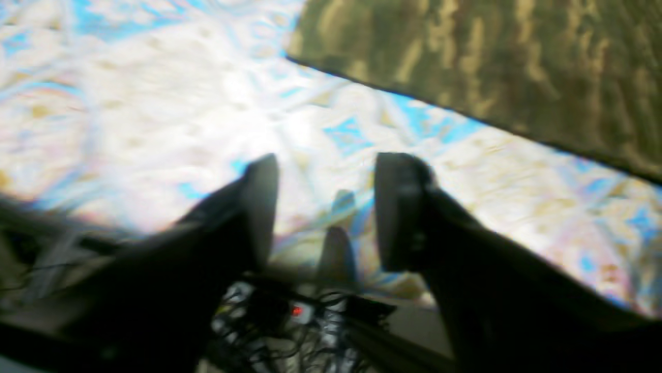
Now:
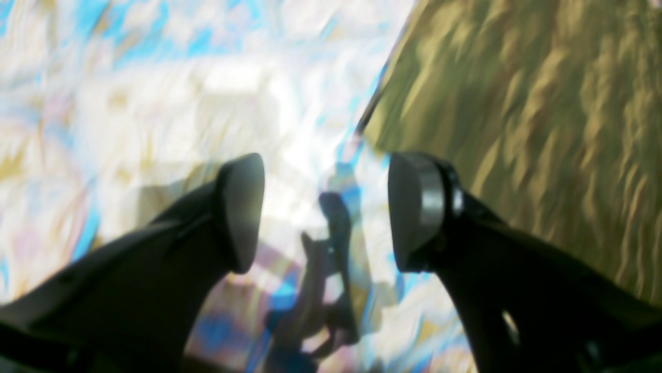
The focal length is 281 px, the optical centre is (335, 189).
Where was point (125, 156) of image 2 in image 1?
[106, 98]
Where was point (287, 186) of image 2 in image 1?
[226, 99]
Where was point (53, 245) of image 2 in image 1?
[66, 157]
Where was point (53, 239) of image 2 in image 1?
[66, 154]
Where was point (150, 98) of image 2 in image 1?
[118, 60]
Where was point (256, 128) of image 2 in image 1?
[196, 66]
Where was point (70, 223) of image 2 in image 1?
[76, 143]
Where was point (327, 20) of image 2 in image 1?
out of view
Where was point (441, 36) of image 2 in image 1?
out of view
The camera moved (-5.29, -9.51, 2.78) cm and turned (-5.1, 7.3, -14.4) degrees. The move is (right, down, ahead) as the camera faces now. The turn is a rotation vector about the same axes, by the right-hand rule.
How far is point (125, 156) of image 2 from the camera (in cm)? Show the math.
Same point in image 1: (106, 98)
Lens distortion: small
Corrected for the turn = (106, 98) rotated by (5.1, -7.3, 14.4) degrees = (67, -13)
Shift in y = -13 - 156 = -169 px
Pixels from centre = -13 - 189 = -202 px
Depth = (focal length * move down - pixels from centre * move ahead) / shift = (281 * (-9.51) - (-202) * 2.78) / (-169) = (-2672.31 - (-561.56)) / (-169) = -2110.75 / (-169) = 12.5 cm
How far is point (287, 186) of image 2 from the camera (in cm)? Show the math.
Same point in image 1: (226, 99)
Lens distortion: small
Corrected for the turn = (226, 99) rotated by (5.1, -7.3, 14.4) degrees = (210, 33)
Shift in y = 33 - 186 = -153 px
Pixels from centre = 33 - 189 = -156 px
Depth = (focal length * move down - pixels from centre * move ahead) / shift = (281 * (-9.51) - (-156) * 2.78) / (-153) = (-2672.31 - (-433.68)) / (-153) = -2238.63 / (-153) = 14.6 cm
